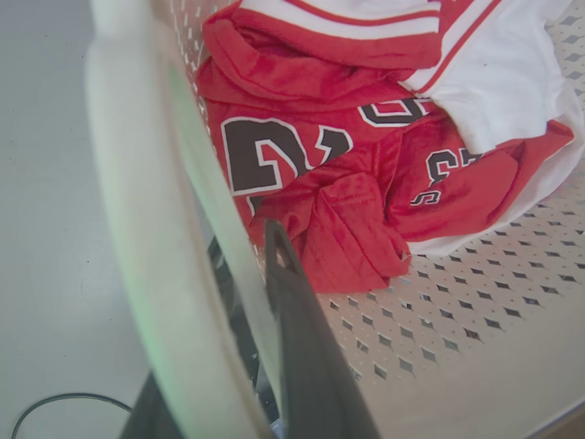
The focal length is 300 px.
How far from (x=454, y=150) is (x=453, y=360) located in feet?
0.387

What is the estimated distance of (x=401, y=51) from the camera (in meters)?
0.162

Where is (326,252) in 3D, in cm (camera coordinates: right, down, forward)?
(2.1, 2.1, 19.2)

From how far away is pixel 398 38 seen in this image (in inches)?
6.27

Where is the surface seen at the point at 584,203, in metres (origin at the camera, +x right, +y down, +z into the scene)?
(0.199, -0.011, 0.216)

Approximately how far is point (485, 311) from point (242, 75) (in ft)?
0.599

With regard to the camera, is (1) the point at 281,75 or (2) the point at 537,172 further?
(2) the point at 537,172

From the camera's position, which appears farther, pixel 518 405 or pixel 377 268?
pixel 377 268

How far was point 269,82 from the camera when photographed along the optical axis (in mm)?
160

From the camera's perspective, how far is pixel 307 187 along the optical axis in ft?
0.633

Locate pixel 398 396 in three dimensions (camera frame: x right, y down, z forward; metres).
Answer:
(0.045, 0.075, 0.133)

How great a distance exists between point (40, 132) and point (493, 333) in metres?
0.288

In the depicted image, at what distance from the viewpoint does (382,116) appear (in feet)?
0.632

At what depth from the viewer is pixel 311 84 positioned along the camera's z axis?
0.166 m

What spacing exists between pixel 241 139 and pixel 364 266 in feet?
0.354

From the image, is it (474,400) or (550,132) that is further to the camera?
(550,132)

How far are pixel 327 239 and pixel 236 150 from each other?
0.078 metres

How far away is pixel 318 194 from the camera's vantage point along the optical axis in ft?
0.632

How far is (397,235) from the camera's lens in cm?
20.6

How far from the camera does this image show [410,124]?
0.643ft

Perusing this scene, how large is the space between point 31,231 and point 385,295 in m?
0.240
